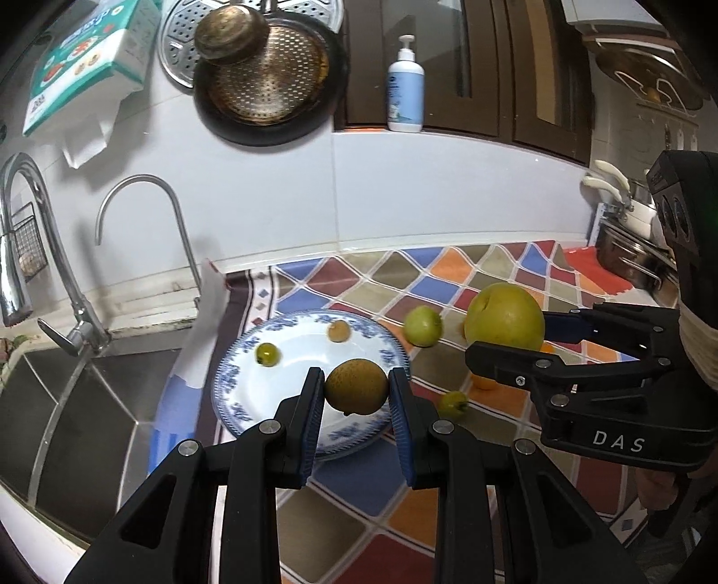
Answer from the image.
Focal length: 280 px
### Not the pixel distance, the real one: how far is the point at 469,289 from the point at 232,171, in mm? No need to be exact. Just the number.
433

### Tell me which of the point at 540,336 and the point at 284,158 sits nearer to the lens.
point at 540,336

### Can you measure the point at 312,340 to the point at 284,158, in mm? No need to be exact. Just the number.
276

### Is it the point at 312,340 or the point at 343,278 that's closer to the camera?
point at 312,340

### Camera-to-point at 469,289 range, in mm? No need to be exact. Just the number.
444

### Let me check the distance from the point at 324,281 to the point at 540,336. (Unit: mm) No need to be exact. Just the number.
369

